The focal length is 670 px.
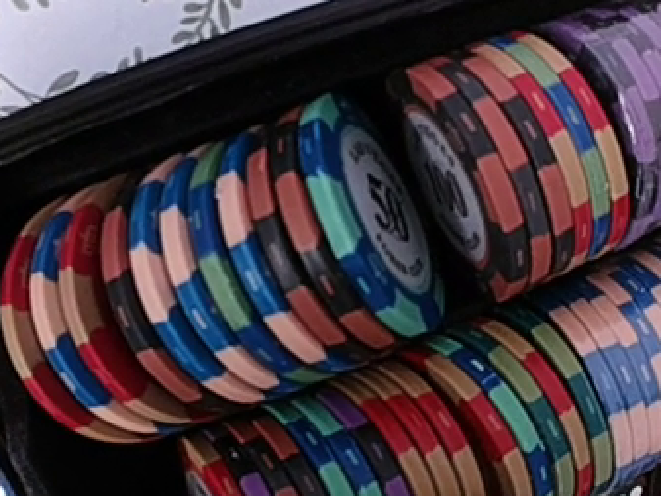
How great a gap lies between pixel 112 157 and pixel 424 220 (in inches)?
2.03

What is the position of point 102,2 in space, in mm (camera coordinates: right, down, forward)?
(-42, -44, 112)

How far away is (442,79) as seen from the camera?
0.089 m

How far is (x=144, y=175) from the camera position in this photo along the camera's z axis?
0.306 ft

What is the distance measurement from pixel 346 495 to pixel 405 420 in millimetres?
14

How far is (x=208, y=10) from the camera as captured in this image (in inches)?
4.56

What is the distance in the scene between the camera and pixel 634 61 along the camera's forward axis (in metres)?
0.088

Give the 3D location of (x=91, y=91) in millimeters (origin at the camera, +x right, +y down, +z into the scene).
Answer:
(-32, -21, 84)

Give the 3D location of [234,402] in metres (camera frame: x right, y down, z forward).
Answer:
(-0.014, 0.022, 0.093)

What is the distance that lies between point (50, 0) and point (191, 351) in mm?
72

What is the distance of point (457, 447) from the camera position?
0.095 m

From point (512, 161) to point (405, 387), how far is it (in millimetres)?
37

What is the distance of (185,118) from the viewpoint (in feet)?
0.314

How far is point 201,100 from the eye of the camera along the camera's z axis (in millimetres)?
95

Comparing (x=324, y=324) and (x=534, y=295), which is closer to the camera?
(x=324, y=324)

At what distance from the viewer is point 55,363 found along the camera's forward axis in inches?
3.28

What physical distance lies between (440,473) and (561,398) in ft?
0.071

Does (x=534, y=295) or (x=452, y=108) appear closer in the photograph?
(x=452, y=108)

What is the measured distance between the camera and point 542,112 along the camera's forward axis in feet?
0.281

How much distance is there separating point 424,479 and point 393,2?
6.8cm
